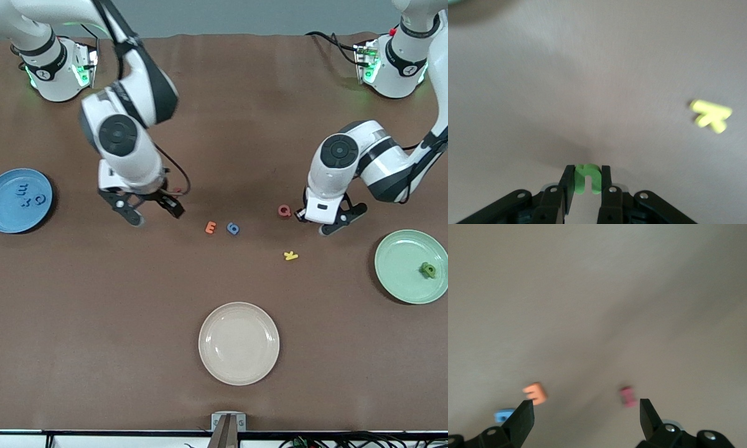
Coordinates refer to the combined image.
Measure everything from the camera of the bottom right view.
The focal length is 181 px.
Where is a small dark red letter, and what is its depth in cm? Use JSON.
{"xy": [628, 396], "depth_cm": 28.1}
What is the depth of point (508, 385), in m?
0.28
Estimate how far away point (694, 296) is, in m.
0.26
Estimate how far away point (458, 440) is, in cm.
9.6
